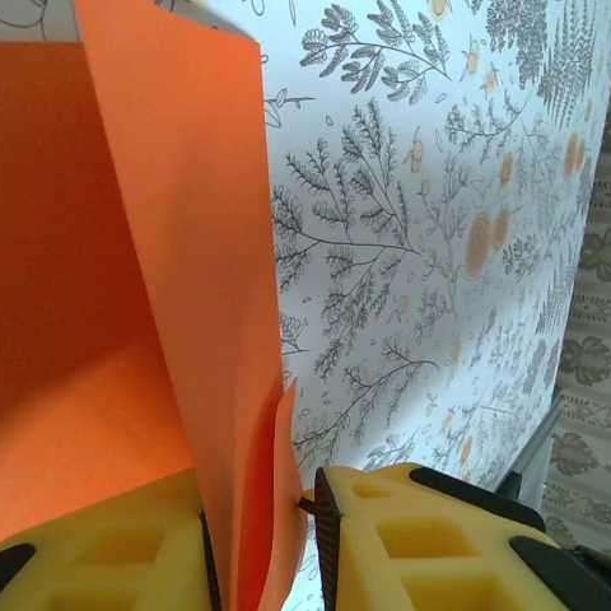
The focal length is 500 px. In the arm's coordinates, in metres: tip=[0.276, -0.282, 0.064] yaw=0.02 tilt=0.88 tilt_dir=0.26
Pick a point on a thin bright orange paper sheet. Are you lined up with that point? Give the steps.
Thin bright orange paper sheet: pixel (93, 343)
Going straight down, the gripper lands at: (128, 414)
Offset right in the picture ≈ -0.008 m
Offset up in the picture ≈ 0.021 m
Picture right, in the arm's axes = (cos(yaw), sin(yaw)) = (cos(0.02), sin(0.02)) = (1.000, 0.020)
Picture up, in the arm's axes = (-sin(yaw), cos(yaw)) = (-0.020, 1.000)
Move = offset right × picture right + offset up × picture up = -0.008 × (1.000, 0.020) + 0.021 × (-0.020, 1.000) = (-0.008, 0.021) m
New position = tip + move = (0.276, -0.282) + (-0.008, 0.021) = (0.268, -0.261) m
Length of the move = √((-0.008)² + 0.021²) = 0.022 m
Lined up (within 0.02 m)? 0.022 ≥ 0.02, so no
